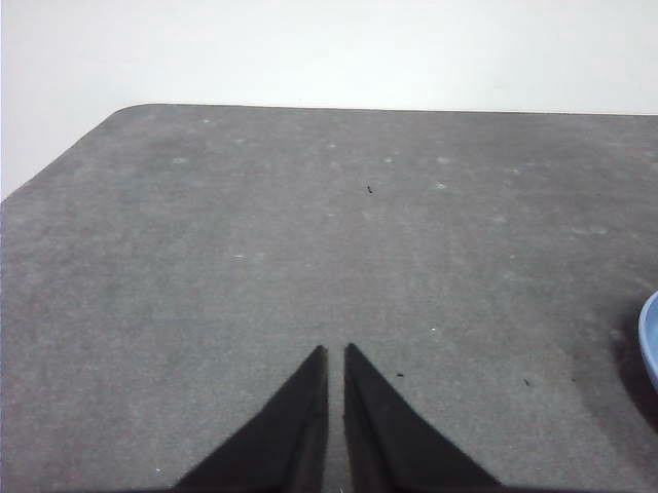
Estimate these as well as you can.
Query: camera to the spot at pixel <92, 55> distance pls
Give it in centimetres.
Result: 65.5 cm
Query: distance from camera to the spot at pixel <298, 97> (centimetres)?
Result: 69.7 cm
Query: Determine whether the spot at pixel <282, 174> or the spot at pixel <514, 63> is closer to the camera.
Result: The spot at pixel <282, 174>
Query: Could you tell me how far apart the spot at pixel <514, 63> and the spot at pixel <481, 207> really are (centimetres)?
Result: 34.2 cm
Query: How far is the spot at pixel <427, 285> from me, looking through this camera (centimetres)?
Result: 34.8 cm
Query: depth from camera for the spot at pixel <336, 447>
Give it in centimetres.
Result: 23.3 cm
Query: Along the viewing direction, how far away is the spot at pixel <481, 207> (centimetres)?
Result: 45.4 cm
